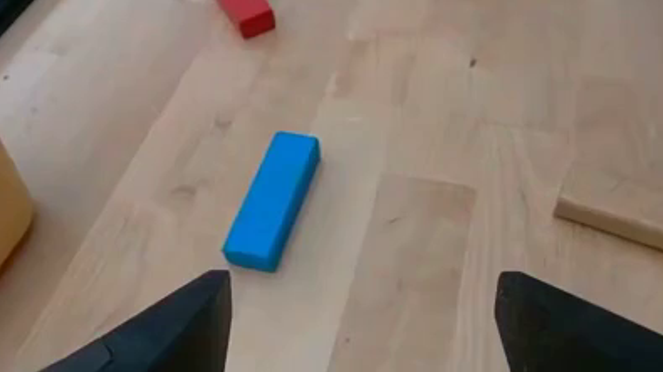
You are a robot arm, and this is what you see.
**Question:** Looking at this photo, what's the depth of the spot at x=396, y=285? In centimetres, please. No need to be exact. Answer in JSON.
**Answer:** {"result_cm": 25}

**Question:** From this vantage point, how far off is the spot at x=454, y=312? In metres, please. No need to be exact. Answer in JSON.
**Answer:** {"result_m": 0.24}

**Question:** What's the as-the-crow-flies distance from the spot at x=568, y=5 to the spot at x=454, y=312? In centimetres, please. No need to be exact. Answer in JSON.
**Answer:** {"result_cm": 23}

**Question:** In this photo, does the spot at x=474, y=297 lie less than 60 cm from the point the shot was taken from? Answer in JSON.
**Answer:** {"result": true}

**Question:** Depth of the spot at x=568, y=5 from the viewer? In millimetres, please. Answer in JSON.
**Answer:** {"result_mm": 357}

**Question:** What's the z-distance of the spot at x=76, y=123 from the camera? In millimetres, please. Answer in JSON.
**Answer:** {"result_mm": 332}

